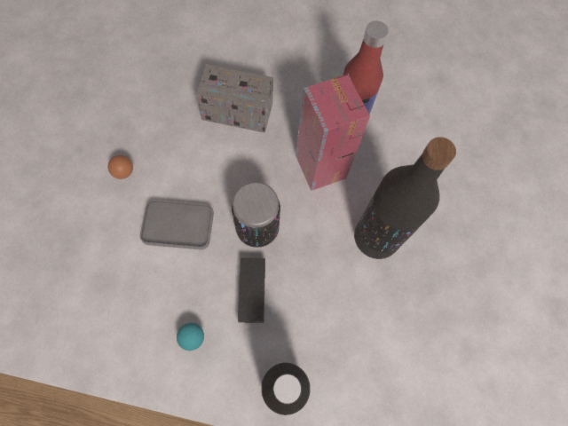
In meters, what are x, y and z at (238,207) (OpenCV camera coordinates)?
(-0.064, -0.008, 0.651)

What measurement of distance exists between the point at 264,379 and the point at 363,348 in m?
0.196

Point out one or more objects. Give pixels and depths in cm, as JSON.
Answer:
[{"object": "tray", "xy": [177, 224], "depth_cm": 75.2}, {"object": "box", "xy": [329, 130], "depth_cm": 60.1}, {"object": "jar", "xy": [256, 214], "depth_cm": 64.8}, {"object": "bottle", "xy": [285, 389], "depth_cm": 51.5}]

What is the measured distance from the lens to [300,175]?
0.792 m

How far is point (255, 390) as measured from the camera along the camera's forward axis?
0.673 meters

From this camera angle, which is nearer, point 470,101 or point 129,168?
point 129,168

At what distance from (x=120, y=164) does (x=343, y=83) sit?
37.8 cm

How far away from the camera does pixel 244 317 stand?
68.6 centimetres

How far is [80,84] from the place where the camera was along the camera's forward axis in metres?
0.840

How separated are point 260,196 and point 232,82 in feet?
0.736

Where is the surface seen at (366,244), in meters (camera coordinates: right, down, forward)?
(0.127, 0.048, 0.708)

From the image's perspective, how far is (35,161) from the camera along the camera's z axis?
786 mm

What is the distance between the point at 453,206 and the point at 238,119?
1.287ft

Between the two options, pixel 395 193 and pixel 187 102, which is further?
pixel 187 102

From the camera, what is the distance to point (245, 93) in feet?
2.478

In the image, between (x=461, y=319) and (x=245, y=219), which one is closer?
(x=245, y=219)

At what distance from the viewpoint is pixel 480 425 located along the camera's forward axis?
2.184 feet

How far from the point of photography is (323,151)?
25.68 inches
